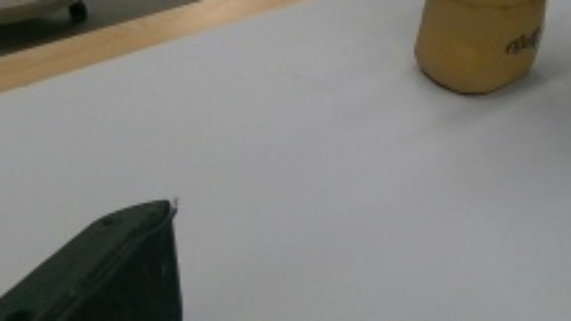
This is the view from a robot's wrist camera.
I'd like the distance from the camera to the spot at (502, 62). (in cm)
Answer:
33.4 cm
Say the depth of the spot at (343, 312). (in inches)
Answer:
9.2 in
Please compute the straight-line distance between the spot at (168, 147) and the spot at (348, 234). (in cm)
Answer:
12.5 cm
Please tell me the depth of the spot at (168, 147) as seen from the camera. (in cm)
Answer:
33.3 cm
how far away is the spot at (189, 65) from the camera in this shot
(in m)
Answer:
0.406 m
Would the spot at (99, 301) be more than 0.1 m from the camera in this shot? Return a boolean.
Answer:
false
